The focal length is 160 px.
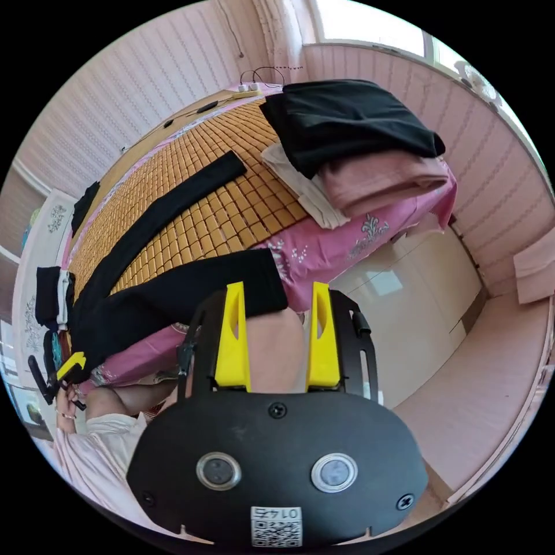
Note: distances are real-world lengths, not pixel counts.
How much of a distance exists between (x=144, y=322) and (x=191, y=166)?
49.7 cm

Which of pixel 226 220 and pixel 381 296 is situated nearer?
pixel 226 220

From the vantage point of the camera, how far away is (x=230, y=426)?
38 mm

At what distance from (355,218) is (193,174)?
0.48 m

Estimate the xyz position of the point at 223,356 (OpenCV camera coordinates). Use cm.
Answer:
(-2.5, 3.3, 6.7)

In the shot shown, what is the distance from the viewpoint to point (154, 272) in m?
0.32

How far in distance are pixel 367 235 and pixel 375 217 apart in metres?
0.04

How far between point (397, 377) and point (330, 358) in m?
0.97

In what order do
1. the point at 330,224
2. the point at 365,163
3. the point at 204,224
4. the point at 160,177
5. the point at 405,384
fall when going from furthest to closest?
the point at 405,384, the point at 160,177, the point at 204,224, the point at 330,224, the point at 365,163

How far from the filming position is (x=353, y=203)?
21.6cm

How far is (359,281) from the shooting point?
801mm

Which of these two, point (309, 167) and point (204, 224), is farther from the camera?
point (204, 224)

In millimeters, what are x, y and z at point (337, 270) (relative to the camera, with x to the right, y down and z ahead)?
(139, -31, 366)

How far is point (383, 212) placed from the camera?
28.1 cm

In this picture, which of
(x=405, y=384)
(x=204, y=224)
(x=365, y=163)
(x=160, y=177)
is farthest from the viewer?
(x=405, y=384)

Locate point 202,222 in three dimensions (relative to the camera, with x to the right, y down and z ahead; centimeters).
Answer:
(-17.1, -13.8, 32.4)

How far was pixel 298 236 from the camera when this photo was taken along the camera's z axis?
278mm

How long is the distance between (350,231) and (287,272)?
0.14 m

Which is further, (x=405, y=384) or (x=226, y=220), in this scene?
(x=405, y=384)

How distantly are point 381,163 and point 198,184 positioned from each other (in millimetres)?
419

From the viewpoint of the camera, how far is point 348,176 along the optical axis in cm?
19.4

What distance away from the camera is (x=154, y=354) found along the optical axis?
1.031 feet

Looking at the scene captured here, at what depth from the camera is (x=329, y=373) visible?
0.06 metres
